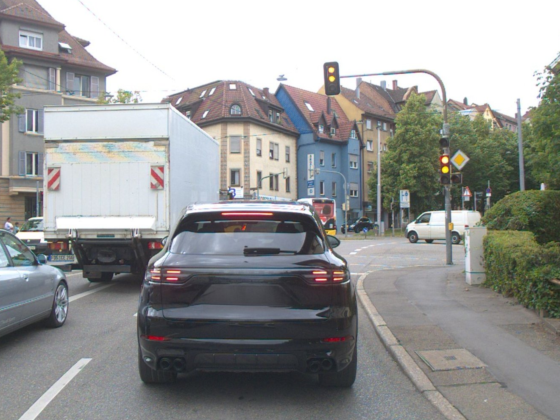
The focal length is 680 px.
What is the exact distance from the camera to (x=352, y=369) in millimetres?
5636

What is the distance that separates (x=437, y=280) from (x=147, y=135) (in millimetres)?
6541

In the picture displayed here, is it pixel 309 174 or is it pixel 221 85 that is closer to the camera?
pixel 221 85

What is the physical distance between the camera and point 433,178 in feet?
213

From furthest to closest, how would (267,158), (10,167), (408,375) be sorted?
(267,158)
(10,167)
(408,375)

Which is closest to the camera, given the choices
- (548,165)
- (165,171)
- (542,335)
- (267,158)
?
(542,335)

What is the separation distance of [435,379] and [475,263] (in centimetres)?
704

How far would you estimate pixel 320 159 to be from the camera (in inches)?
3116

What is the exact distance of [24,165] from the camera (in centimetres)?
5168

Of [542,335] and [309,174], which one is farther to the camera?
[309,174]

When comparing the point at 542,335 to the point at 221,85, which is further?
the point at 221,85

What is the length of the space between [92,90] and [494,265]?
49.8m

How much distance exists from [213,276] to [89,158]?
8.36m

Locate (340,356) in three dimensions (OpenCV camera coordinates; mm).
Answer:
(484, 1127, 5557)

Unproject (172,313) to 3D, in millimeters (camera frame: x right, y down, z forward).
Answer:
(-888, 818, 5594)

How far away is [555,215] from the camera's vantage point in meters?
16.4

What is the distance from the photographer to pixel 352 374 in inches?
236

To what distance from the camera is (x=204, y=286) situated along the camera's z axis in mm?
5473

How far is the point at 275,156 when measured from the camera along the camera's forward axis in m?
74.7

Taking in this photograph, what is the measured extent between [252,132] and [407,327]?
62.1m

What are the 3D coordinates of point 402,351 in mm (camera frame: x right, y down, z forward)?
(1333, 1478, 7556)

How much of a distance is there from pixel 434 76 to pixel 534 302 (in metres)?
12.1

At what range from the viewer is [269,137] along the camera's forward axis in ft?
241
